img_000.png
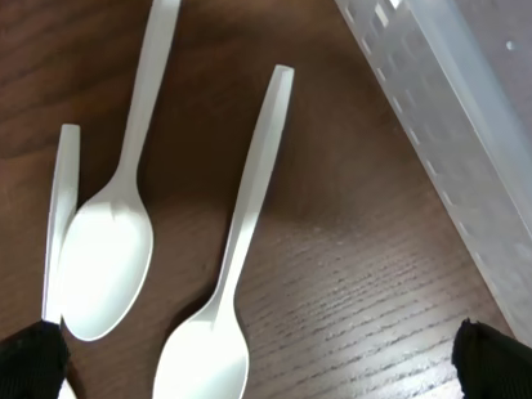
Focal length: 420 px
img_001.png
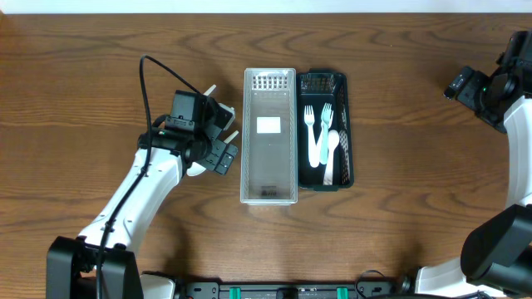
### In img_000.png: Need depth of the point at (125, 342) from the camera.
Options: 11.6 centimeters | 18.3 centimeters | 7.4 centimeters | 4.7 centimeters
18.3 centimeters

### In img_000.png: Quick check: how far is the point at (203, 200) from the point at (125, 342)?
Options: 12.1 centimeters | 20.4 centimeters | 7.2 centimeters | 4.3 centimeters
7.2 centimeters

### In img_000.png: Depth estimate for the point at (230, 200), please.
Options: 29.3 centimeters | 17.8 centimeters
17.8 centimeters

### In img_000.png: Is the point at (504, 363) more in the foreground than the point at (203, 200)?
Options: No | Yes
Yes

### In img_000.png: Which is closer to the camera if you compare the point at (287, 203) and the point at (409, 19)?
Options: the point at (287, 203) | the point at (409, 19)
the point at (409, 19)

